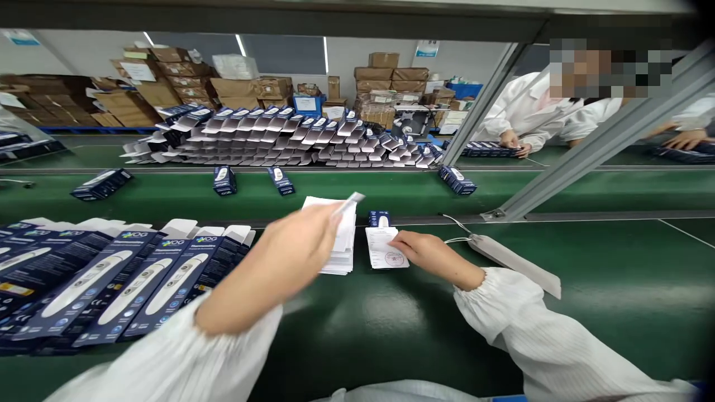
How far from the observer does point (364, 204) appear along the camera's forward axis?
1.784 feet

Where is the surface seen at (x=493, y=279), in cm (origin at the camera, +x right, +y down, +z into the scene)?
(18.0, 13.2, 22.6)

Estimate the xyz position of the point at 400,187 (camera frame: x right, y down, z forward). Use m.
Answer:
(0.170, -0.073, 0.636)

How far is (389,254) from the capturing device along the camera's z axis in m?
0.336

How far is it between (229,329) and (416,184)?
0.656m

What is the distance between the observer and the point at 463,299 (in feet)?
0.797

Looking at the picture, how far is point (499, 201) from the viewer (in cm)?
58.9

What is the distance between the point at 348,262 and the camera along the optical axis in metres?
0.315

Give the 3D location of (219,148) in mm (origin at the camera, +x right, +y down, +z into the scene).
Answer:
(-548, -296, 722)

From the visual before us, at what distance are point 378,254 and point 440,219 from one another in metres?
0.249

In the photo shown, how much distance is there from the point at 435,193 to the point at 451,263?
43.0 centimetres

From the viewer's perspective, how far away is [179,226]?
0.350 metres

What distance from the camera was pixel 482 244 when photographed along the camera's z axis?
1.257 ft

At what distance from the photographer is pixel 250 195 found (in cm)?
57.5

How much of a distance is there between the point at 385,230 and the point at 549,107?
1.230 metres

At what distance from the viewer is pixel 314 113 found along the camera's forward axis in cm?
288.6
